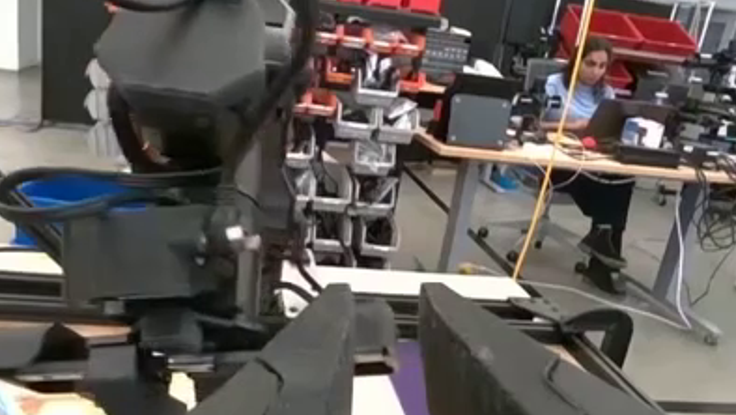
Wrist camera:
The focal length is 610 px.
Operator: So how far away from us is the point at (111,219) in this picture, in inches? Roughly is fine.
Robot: 8
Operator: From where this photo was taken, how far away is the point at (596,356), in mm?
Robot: 678
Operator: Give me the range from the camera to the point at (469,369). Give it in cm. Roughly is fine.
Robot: 8
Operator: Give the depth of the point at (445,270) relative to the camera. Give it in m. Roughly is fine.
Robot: 2.91
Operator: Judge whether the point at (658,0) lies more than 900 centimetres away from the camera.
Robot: No.
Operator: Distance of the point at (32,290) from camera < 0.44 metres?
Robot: No.
